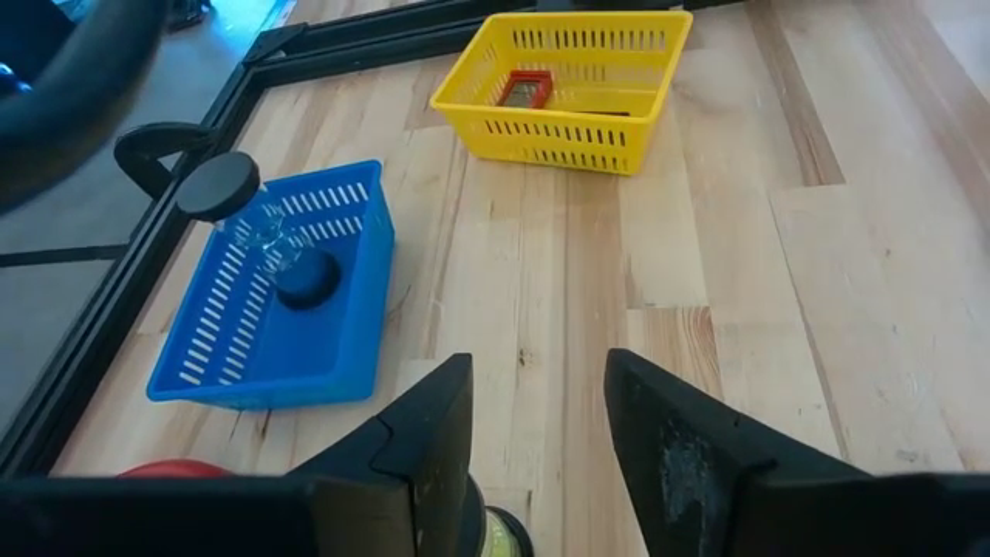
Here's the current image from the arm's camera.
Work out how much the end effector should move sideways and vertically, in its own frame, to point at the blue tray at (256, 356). Left 16.8 cm; down 9.9 cm
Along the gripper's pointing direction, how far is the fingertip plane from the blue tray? 19.0 cm
